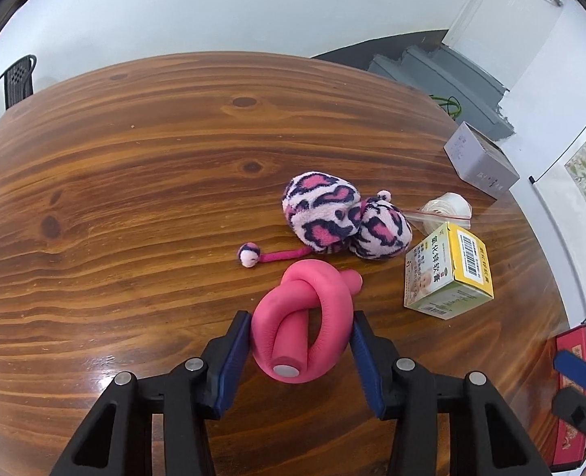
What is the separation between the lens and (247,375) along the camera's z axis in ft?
0.378

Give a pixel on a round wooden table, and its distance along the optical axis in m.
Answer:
(134, 194), 0.156 m

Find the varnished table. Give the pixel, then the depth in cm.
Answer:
(106, 369), 9.5 cm

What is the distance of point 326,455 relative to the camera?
0.098m

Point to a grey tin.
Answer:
(479, 162)

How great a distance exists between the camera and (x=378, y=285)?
0.164 m

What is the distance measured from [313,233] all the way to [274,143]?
12.1 centimetres

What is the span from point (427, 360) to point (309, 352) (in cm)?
9.8

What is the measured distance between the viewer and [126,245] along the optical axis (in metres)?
0.135

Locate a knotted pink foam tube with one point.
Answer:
(309, 324)

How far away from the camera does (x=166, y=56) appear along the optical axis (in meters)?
0.299

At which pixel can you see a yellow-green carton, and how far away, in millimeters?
(449, 277), 123 millimeters

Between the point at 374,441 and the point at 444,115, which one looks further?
the point at 444,115

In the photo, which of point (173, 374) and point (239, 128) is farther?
point (239, 128)

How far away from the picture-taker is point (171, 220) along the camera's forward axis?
0.153 m

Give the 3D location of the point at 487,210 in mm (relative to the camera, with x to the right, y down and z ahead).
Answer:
(272, -43, 273)

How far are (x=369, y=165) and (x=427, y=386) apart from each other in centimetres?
21.5

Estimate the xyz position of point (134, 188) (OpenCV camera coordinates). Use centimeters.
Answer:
(-11.9, -3.9, 15.8)

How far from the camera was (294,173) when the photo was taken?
0.661 feet

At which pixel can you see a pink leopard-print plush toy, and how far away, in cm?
[337,220], 13.3 cm

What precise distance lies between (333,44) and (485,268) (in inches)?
68.29

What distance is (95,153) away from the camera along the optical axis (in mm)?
167

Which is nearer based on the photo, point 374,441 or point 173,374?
point 173,374
